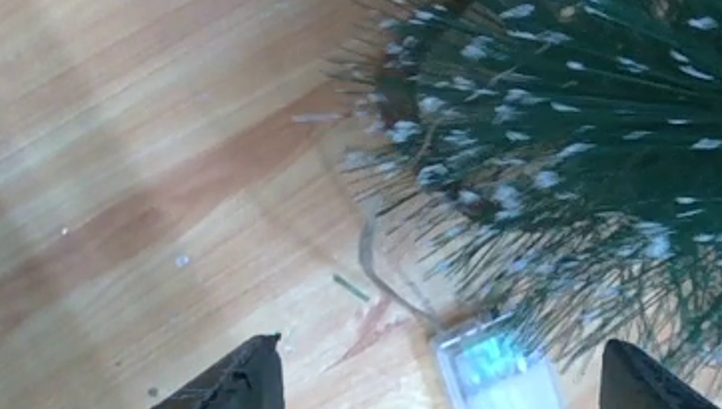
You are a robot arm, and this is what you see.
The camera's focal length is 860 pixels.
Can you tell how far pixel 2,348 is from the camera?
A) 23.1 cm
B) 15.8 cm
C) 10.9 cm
A
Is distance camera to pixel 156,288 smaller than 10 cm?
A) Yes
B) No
B
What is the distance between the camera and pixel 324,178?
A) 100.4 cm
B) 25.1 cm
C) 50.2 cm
B
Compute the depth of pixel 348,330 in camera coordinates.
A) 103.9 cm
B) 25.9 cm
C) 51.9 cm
B
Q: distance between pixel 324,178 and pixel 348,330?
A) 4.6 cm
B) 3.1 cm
A
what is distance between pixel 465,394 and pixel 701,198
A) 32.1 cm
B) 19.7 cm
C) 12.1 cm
C
